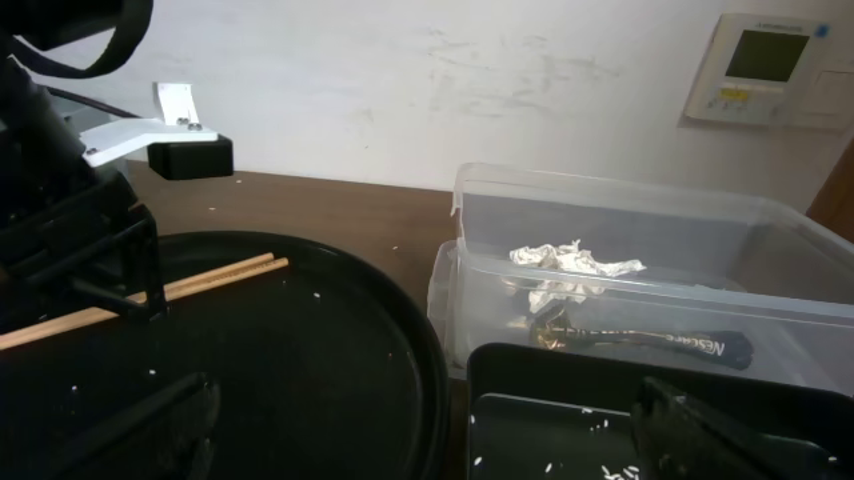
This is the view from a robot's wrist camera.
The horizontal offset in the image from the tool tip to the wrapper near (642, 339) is 6.0 in to the right.
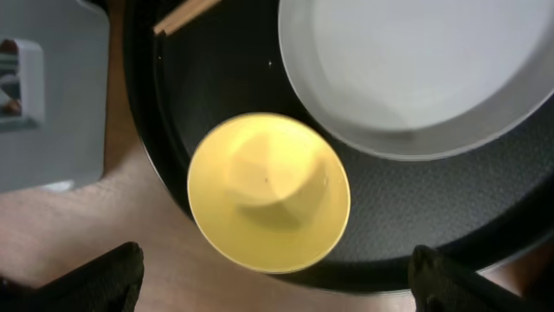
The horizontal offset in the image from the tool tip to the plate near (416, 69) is 4.1 in to the right.
